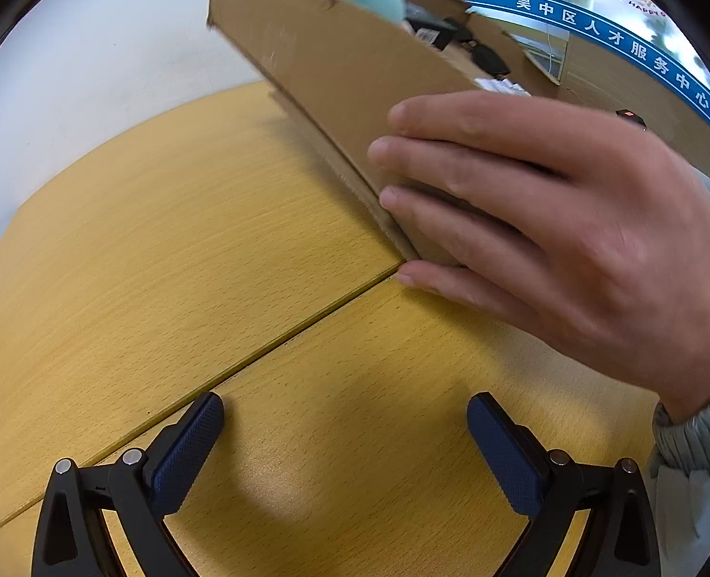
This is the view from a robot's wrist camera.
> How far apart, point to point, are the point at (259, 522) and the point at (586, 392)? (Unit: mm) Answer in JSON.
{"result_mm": 170}
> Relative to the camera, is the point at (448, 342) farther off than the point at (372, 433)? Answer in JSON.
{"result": true}
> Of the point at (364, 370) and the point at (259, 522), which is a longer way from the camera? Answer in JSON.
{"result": "point at (364, 370)"}
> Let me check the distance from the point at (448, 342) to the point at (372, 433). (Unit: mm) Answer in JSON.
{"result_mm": 57}
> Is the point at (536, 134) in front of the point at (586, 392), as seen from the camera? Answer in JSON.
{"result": true}
